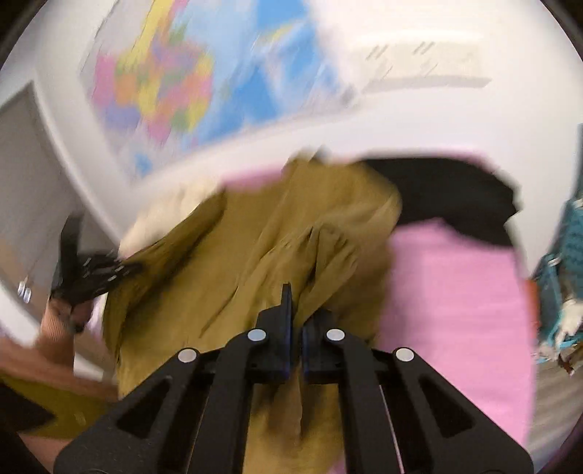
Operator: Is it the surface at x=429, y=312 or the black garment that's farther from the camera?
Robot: black garment
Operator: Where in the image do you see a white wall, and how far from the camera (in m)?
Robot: x=401, y=128, 0.35 metres
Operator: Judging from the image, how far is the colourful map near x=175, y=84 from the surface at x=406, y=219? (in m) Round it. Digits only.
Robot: 0.59
